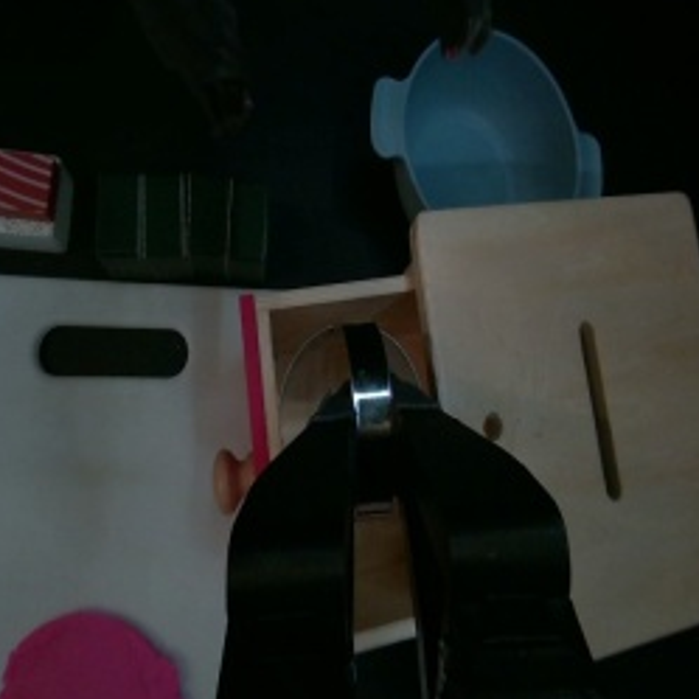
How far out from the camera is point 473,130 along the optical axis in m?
0.359

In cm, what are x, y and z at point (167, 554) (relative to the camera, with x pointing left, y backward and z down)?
(11.2, -26.6, 9.4)

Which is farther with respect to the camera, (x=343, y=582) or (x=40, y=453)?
(x=40, y=453)

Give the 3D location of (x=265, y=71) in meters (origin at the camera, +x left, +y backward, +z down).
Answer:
(0.065, -0.340, -0.162)

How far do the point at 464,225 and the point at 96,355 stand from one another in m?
0.232

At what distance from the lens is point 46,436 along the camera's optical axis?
264 millimetres

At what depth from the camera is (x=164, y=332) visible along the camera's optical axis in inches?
11.35

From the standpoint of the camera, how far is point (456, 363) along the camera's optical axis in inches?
7.53

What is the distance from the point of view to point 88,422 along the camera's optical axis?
27.0 centimetres

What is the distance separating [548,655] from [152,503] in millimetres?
256

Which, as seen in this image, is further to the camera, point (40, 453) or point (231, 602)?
point (40, 453)

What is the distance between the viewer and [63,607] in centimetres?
25.0

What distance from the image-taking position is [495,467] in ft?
0.280

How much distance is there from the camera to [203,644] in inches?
10.28

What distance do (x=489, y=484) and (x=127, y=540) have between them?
0.828 ft

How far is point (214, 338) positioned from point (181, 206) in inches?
2.62

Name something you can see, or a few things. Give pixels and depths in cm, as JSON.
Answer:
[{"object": "toy sushi roll", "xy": [172, 217], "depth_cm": 27.3}, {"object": "blue-grey bowl", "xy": [489, 119], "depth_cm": 35.8}]
